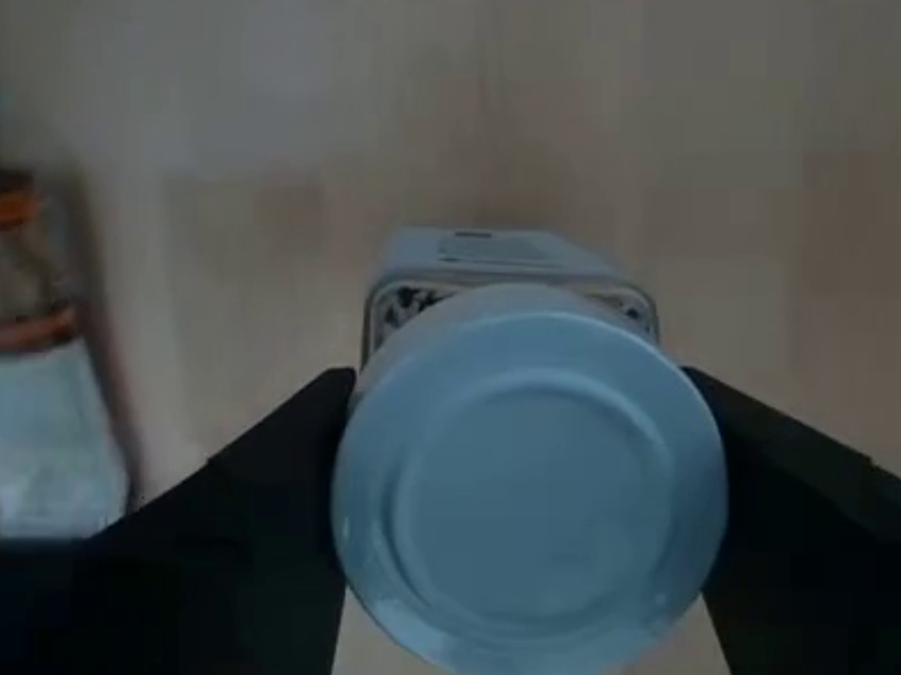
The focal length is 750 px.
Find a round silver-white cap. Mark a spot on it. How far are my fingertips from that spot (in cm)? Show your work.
Where the fingertips would meet: pixel (512, 400), depth ≈ 10.9 cm
Round silver-white cap: pixel (522, 481), depth ≈ 8.2 cm
Ahead = object depth − fingertip depth = 8.2 − 10.9 = -2.7 cm
Right of the fingertips ≈ -0.1 cm
Down from the fingertips ≈ 0.5 cm
Total distance = √(ahead² + right² + down²) = √((-2.7)² + (-0.1)² + 0.5²) = 2.7 cm
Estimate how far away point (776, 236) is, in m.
0.205
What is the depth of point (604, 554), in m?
0.083
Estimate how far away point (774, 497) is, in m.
0.074
